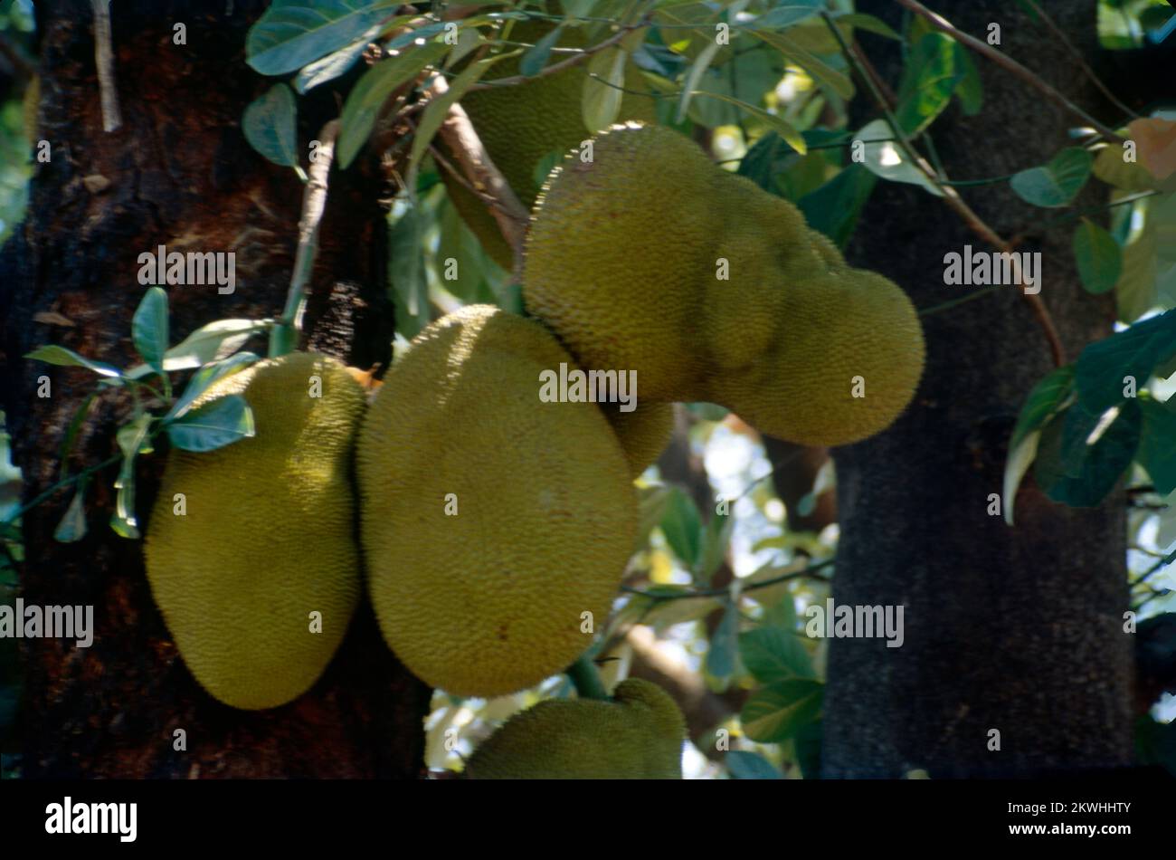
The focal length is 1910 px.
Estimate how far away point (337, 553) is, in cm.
176.7
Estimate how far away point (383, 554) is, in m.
1.746
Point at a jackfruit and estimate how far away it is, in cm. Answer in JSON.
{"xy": [716, 291], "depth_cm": 184.6}
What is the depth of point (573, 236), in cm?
182.2
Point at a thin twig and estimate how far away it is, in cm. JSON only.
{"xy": [955, 197], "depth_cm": 215.9}
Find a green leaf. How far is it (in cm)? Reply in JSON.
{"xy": [1031, 429], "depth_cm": 214.4}
